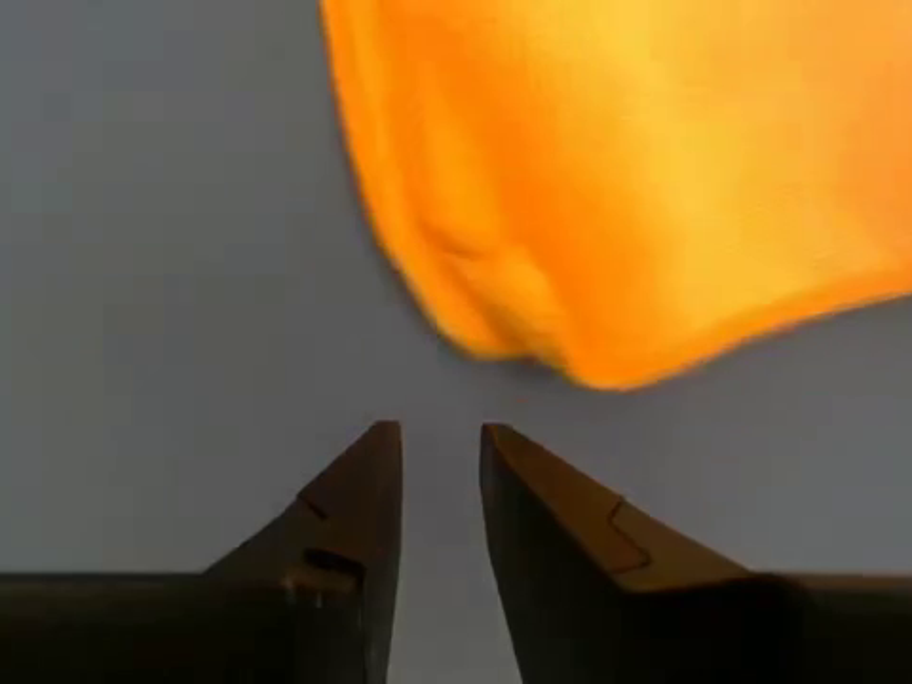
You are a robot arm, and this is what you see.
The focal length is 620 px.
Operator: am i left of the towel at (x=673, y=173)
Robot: yes
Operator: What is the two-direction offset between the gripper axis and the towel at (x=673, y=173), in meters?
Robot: right 0.054 meters; up 0.043 meters
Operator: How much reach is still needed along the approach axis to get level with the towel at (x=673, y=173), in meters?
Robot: 0.044 meters
